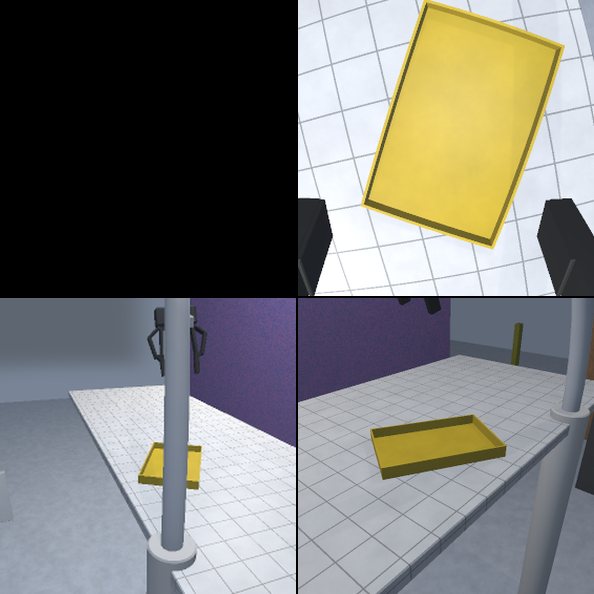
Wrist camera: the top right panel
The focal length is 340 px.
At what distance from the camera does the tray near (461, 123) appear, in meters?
0.372
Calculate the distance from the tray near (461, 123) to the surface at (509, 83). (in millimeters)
69
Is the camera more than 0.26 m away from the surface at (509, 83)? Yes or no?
Yes.
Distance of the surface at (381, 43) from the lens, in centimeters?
36.6
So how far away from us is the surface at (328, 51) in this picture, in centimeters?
36.9
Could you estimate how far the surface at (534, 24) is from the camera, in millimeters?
357
